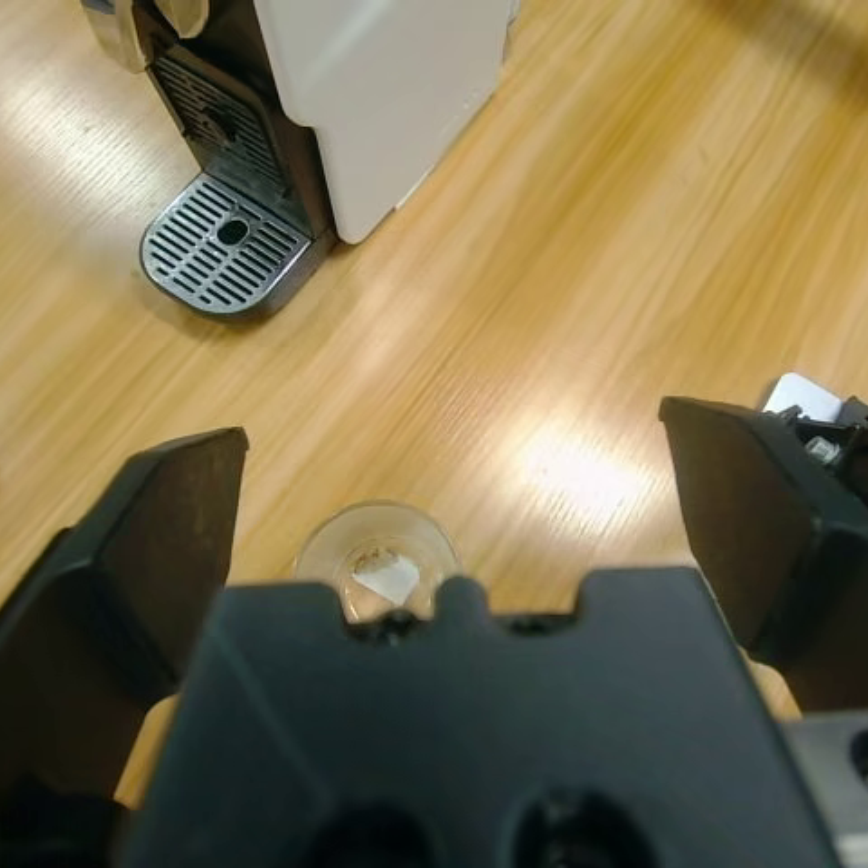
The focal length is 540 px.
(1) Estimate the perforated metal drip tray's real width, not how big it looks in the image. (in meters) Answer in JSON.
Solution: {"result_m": 0.089}
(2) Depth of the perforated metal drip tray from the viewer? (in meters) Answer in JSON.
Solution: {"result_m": 0.314}
